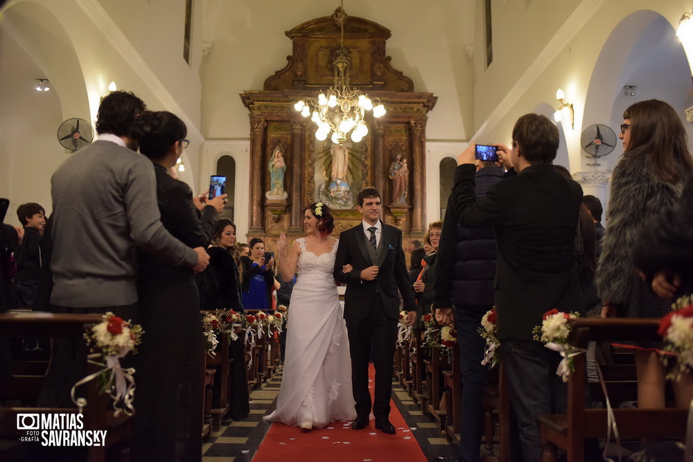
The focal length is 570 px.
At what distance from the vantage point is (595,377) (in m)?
3.78

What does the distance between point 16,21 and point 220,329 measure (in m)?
6.06

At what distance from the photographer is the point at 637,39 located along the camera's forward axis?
7820 millimetres

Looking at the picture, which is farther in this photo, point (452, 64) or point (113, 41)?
point (452, 64)

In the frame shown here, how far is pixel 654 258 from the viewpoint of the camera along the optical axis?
1741 millimetres

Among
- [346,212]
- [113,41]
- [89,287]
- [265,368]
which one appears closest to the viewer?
[89,287]

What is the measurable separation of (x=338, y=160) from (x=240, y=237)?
3298mm

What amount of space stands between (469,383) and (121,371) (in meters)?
2.04

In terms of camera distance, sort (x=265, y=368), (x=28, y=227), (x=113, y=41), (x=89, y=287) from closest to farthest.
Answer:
(x=89, y=287), (x=28, y=227), (x=265, y=368), (x=113, y=41)

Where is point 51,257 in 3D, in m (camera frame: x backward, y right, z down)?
(-2.46, -1.27, 0.11)

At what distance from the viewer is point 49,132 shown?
12.6 m

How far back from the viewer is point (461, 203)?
2.88 metres

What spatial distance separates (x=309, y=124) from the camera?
14.3 m

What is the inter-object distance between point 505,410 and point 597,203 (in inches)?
77.3

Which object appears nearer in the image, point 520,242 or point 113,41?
point 520,242

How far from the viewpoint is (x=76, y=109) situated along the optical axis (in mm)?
8547

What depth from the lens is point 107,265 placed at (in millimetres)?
2381

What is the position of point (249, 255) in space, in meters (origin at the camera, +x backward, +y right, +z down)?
(-7.98, -1.36, 0.35)

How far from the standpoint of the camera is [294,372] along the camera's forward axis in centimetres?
475

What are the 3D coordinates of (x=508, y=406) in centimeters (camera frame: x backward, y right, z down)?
(-305, 86, 94)

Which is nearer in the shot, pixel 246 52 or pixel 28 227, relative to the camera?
pixel 28 227

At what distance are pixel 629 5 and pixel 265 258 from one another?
18.6ft

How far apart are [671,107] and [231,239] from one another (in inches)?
144
